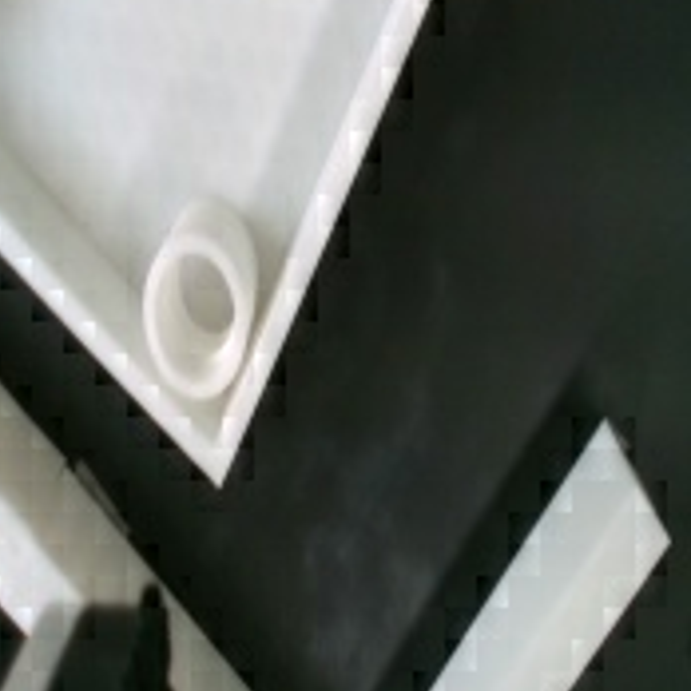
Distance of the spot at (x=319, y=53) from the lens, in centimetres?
Roughly 21.1 centimetres.

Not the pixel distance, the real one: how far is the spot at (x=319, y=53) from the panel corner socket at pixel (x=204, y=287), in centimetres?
Roughly 6.2 centimetres.

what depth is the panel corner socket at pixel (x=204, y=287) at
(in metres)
Roughly 0.227 metres.

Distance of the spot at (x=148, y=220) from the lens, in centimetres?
Roughly 22.4 centimetres.

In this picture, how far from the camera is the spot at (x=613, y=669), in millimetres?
Roughly 271 millimetres.

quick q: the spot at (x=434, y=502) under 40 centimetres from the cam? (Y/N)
Y.

